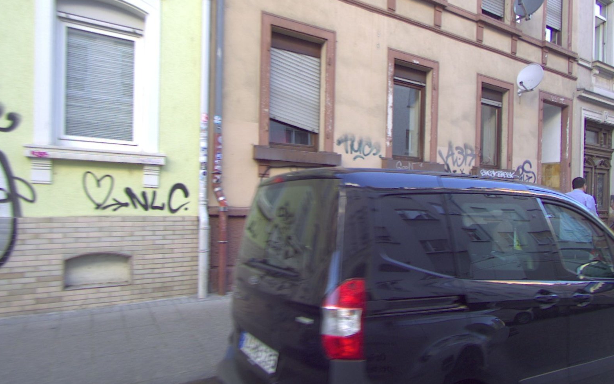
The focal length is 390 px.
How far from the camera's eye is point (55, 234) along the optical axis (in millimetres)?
4520

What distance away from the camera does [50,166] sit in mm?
4588

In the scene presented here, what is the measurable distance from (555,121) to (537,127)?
1392mm

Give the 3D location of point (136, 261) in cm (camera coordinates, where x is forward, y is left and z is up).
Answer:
(493, 216, -84)

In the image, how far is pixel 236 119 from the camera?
225 inches

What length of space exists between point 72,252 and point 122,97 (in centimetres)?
203

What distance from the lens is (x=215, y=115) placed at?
213 inches

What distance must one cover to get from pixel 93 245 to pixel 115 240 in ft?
0.78

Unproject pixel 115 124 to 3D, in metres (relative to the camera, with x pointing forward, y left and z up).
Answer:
(5.22, 2.55, 0.86)

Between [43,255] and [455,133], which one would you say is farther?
[455,133]

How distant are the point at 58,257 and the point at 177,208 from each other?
4.77 feet

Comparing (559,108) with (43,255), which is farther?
(559,108)

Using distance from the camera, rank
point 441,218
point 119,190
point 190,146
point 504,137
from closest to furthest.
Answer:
1. point 441,218
2. point 119,190
3. point 190,146
4. point 504,137

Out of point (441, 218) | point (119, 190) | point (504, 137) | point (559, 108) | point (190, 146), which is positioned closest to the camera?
point (441, 218)

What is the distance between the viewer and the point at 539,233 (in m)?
2.40

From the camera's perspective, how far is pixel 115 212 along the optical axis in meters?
4.90

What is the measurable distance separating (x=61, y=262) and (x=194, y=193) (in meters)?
1.75

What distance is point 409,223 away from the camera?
2.04 meters

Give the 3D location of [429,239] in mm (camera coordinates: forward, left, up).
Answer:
(2009, -641, -237)

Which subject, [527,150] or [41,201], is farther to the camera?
[527,150]

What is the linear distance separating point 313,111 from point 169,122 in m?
2.40

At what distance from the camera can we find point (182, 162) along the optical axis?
5323 mm

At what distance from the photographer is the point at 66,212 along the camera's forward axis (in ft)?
15.3
